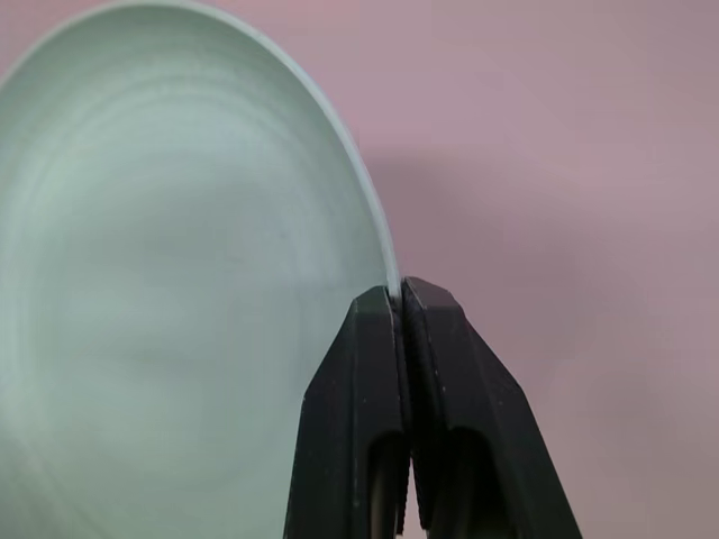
Query: Checking: how far is the spot at pixel [245, 382] from my camera right now? Answer in mm. Leave out the unit.
Result: 127
Query: Which object, the spot at pixel [338, 409] or the spot at pixel [348, 282], has more distance to the camera?
Result: spot at pixel [348, 282]
Query: Is it more than 70 millimeters from the camera to the spot at pixel [226, 250]? Yes or no?
Result: Yes.
Query: How far is the spot at pixel [384, 258] from where the picture was taken? Answer in mm. Leave out the unit.
Result: 101
Query: What's the camera depth reading for the spot at pixel [336, 286]? Answer in mm. Leave out the unit.
Result: 113
Query: Please tell me the depth of the spot at pixel [226, 151] as seen from the camera. Answer in mm. Leave out the unit.
Result: 130
Query: How far apart are the spot at pixel [226, 151] and the spot at pixel [384, 258] in real space, point to point? Answer in mm. Leave out the unit.
Result: 62
